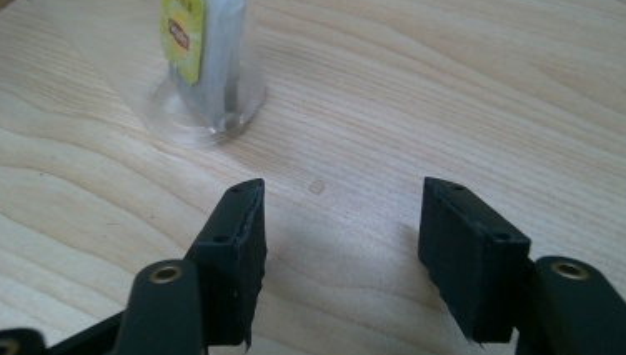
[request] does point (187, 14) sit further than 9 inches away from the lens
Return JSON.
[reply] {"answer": false}
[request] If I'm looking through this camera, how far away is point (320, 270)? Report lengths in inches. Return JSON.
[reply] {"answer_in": 4}
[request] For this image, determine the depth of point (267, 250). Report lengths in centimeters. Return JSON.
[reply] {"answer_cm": 11}
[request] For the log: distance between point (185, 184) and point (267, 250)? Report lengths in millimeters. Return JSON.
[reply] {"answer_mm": 39}
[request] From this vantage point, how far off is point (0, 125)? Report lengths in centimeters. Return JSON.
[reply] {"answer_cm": 14}
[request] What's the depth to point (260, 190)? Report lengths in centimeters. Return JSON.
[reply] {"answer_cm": 9}
